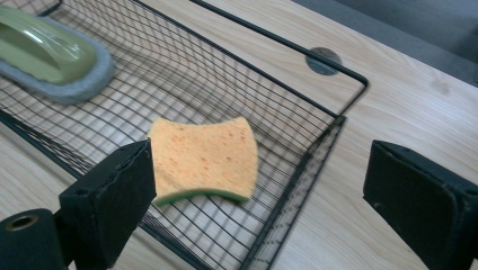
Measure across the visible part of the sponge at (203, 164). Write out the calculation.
Real size ≈ 6.2 cm
Edges: (202, 125), (205, 194)
Apparent size = √((205 - 202)² + (194 - 125)²) = 69 px
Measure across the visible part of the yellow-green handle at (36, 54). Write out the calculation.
Real size ≈ 5.6 cm
Edges: (27, 74), (52, 23)
Apparent size = √((52 - 27)² + (74 - 23)²) = 57 px
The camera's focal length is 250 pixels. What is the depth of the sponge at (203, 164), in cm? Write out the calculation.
Distance from the camera = focal length · real size / apparent size = 250 · 6.2 / 69 = 22.5 cm
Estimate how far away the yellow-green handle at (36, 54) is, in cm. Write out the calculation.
Distance from the camera = focal length · real size / apparent size = 250 · 5.6 / 57 = 24.6 cm
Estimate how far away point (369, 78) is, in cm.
31.3
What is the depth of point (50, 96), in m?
0.245
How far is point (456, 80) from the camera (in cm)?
32.4
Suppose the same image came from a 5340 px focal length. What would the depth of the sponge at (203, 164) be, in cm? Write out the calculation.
Distance from the camera = focal length · real size / apparent size = 5340 · 6.2 / 69 = 479.8 cm
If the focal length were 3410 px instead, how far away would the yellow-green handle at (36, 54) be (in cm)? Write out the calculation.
Distance from the camera = focal length · real size / apparent size = 3410 · 5.6 / 57 = 335.0 cm
